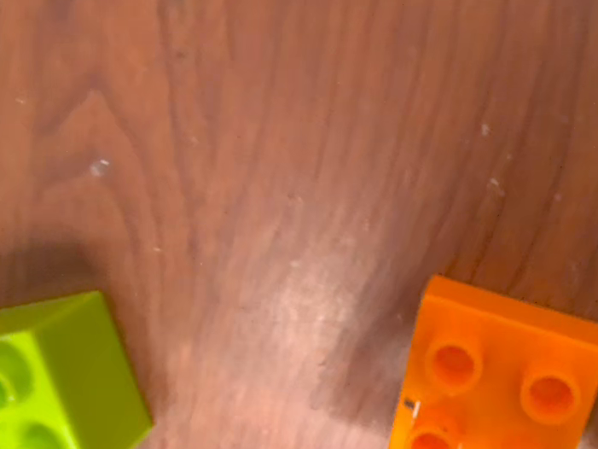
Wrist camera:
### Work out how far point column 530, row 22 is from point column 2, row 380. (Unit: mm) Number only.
106

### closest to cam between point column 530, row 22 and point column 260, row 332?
point column 530, row 22

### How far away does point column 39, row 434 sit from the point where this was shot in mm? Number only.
119

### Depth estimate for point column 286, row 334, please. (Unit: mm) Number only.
117

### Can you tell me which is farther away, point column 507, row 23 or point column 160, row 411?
point column 160, row 411

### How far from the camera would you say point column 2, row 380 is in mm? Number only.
114

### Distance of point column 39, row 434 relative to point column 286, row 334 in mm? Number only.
47

